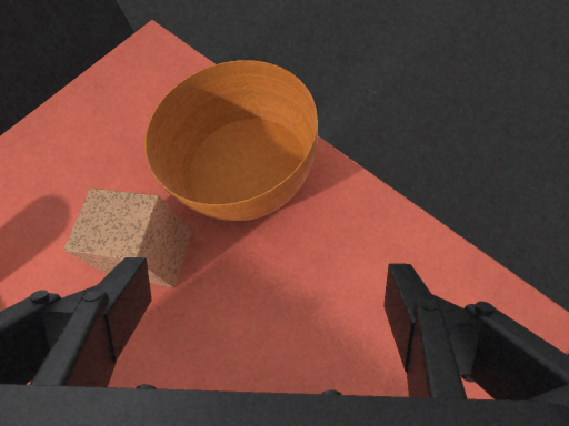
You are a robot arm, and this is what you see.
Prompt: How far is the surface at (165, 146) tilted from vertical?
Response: 12 deg

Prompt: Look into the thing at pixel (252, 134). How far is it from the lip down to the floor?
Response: 63 millimeters

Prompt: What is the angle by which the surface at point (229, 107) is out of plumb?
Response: 21 deg

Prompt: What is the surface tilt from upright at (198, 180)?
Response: 90 deg

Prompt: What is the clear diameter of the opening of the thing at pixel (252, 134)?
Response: 146 millimeters

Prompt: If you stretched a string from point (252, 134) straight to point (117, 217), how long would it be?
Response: 162 millimeters

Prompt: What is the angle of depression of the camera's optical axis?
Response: 63 deg

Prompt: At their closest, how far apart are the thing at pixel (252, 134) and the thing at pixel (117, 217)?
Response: 7 millimeters

